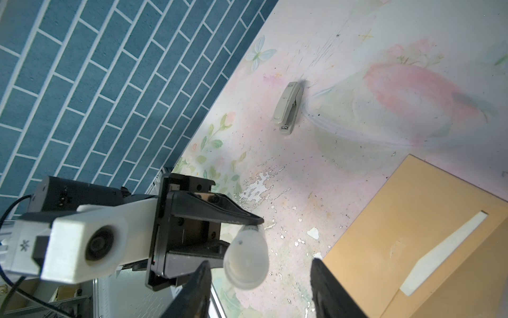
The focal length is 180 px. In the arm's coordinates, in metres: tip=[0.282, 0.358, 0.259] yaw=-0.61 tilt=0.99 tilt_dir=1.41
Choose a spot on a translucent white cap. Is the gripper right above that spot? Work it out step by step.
Translucent white cap: at (246, 256)
Spot straight below the gripper: (259, 268)
Gap right in the picture: about -0.005 m
Gap up in the picture: about 0.006 m
Picture right, in the arm's axes = (cos(yaw), sin(yaw)) = (cos(-0.61), sin(-0.61)) = (0.820, -0.573)
Picture up, in the arm's axes = (-sin(yaw), cos(yaw)) = (0.573, 0.820)
Move = gap right * picture right + gap up * picture up = -0.005 * (0.820, -0.573) + 0.006 * (0.573, 0.820) = (-0.001, 0.008) m
Goal = tip + move = (0.282, 0.358) + (-0.001, 0.008) = (0.281, 0.366) m
Length of the move = sqrt((-0.001)^2 + 0.008^2) = 0.008 m
Lined up (within 0.02 m)? 0.008 < 0.02, so yes
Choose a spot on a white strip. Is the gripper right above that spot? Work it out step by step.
White strip: at (434, 257)
Spot straight below the gripper: (259, 268)
Gap right in the picture: about 0.109 m
Gap up in the picture: about -0.004 m
Picture right, in the arm's axes = (cos(yaw), sin(yaw)) = (cos(-0.61), sin(-0.61)) = (0.820, -0.573)
Picture up, in the arm's axes = (-sin(yaw), cos(yaw)) = (0.573, 0.820)
Move = gap right * picture right + gap up * picture up = 0.109 * (0.820, -0.573) + (-0.004) * (0.573, 0.820) = (0.087, -0.066) m
Goal = tip + move = (0.282, 0.358) + (0.087, -0.066) = (0.369, 0.292) m
Length of the move = sqrt(0.087^2 + (-0.066)^2) = 0.109 m
Lined up (within 0.02 m)? 0.109 >= 0.02, so no
